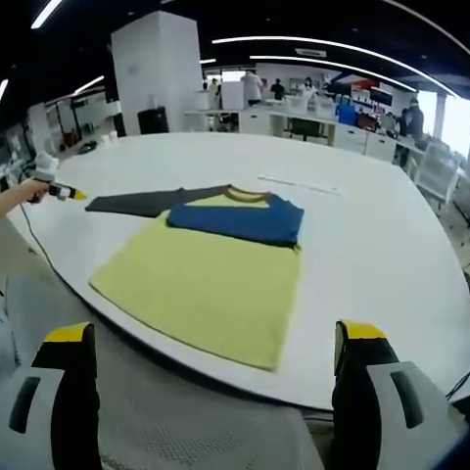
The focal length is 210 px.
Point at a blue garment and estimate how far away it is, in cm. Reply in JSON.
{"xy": [273, 224], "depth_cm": 45.0}
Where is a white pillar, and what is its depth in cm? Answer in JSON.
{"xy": [169, 80], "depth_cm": 227.6}
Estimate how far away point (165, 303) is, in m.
0.321
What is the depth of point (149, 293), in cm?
33.7
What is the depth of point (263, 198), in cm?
54.3
